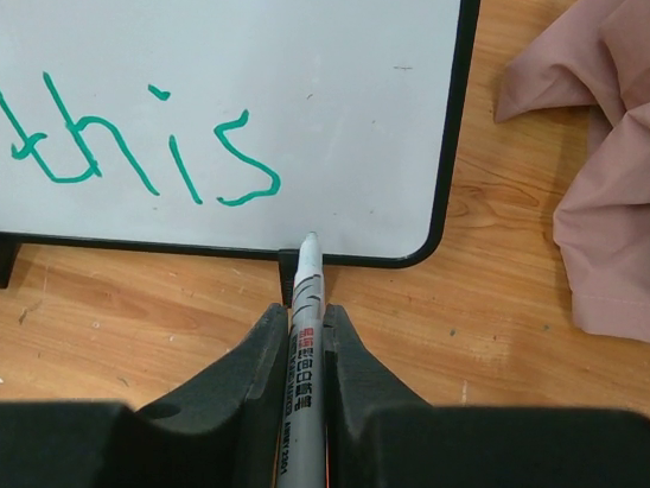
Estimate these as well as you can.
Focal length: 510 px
Query: Which is nearest the camera out of the surface at (76, 251) and the surface at (23, 52)? Reply in plain English.
Result: Closer: the surface at (23, 52)
Query: What's the range from the camera to the surface at (265, 303)? Reply in plain English.
Result: Approximately 0.255 m.
Query: Give the depth of the surface at (248, 52) relative to the camera. Reply in plain English.
Result: It's 0.184 m away.
